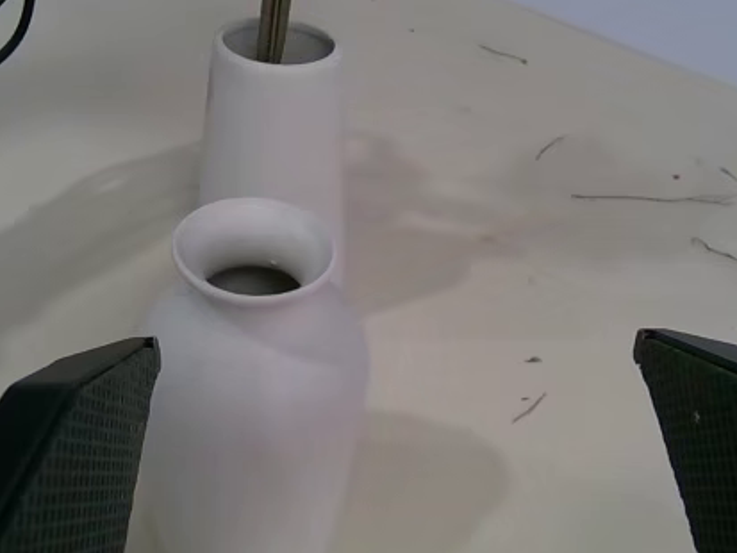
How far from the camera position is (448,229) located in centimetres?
44.9

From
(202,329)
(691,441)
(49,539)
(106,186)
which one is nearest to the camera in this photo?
(49,539)

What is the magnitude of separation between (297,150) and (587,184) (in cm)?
27.9

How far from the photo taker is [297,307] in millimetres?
198

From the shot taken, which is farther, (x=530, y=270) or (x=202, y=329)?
(x=530, y=270)

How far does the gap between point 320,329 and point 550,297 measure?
0.784ft

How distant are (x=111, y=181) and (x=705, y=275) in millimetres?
377

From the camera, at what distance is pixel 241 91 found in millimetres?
299

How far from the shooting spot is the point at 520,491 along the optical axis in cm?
29.6

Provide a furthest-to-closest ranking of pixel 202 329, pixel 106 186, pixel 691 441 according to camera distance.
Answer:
pixel 106 186 → pixel 202 329 → pixel 691 441

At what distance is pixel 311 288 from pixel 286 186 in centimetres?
14.0

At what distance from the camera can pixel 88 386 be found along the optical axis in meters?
0.07

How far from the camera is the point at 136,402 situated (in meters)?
0.09

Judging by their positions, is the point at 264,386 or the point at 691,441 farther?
the point at 264,386

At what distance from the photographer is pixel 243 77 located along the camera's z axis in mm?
294

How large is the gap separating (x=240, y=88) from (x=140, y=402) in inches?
8.91

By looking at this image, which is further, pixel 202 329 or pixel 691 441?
pixel 202 329

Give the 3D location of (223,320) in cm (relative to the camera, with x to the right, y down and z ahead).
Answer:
(-4.0, 1.2, 19.5)

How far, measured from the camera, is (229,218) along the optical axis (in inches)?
8.55

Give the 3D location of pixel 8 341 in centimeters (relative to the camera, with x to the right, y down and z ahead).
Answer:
(-17.3, 3.1, 32.9)

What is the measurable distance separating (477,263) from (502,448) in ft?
0.46

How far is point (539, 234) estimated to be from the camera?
46.0 cm

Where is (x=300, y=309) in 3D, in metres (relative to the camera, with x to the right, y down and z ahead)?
(-0.019, 0.009, 0.199)
